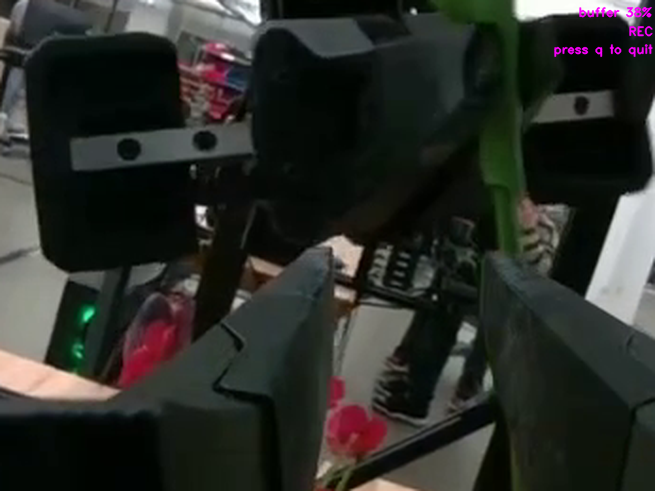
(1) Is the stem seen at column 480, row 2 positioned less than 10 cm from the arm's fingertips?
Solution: yes
